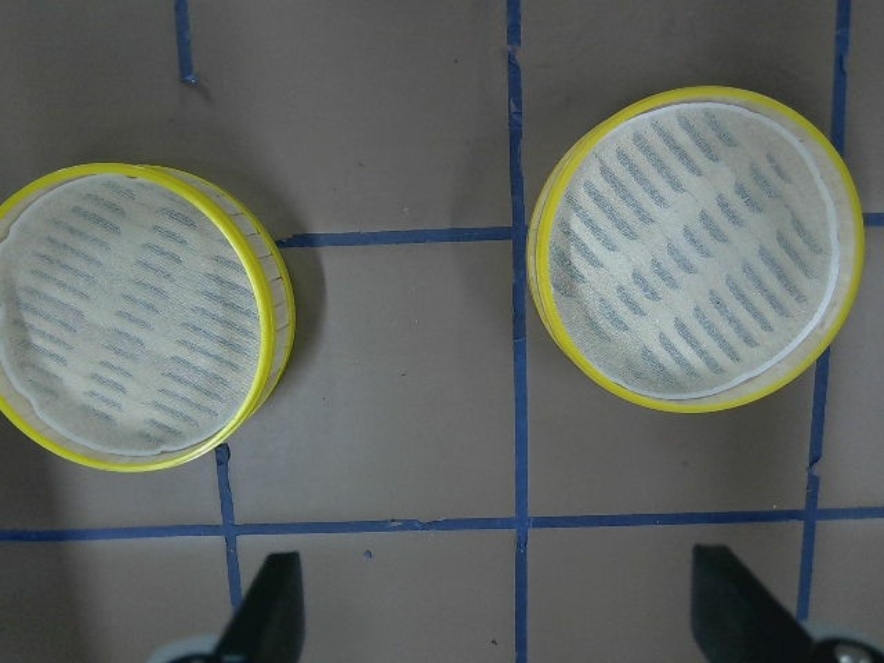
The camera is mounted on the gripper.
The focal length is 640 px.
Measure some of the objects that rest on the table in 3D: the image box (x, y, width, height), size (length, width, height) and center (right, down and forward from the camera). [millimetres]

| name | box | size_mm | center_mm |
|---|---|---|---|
| yellow round basket | [528, 87, 335, 326] | [219, 215, 53] | [175, -56, 466] |

